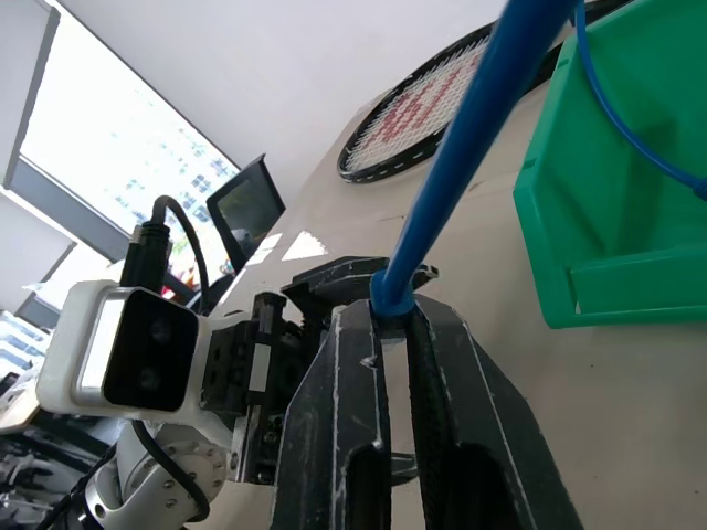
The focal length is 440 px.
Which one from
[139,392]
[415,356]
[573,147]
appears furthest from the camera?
[573,147]

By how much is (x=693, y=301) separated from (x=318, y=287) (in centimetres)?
14.2

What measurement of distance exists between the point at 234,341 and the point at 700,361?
0.596 feet

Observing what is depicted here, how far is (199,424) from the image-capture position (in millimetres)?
189

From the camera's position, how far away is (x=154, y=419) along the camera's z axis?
16.4cm

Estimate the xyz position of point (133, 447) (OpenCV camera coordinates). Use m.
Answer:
(-0.117, 0.100, 0.236)

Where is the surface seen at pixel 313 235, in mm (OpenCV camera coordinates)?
(-45, -38, 568)

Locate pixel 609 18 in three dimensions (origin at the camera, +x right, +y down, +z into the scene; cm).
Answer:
(14.6, -13.8, 24.0)

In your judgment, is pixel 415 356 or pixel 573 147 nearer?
pixel 415 356

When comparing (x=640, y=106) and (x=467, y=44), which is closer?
(x=640, y=106)

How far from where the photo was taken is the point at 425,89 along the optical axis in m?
0.604

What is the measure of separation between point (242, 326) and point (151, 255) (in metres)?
0.047

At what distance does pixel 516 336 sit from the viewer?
229mm

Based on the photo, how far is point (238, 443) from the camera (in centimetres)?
17.5

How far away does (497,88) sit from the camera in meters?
0.048

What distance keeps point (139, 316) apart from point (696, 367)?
0.671ft

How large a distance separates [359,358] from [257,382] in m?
0.119

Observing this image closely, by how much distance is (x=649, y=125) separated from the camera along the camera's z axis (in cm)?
24.8

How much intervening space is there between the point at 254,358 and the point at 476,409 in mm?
133

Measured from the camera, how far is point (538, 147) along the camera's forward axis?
19.5 cm

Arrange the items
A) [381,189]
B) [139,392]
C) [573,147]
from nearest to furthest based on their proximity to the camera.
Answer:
[139,392]
[573,147]
[381,189]

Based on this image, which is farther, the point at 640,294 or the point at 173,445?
the point at 173,445

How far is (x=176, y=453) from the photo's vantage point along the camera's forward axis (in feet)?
0.773
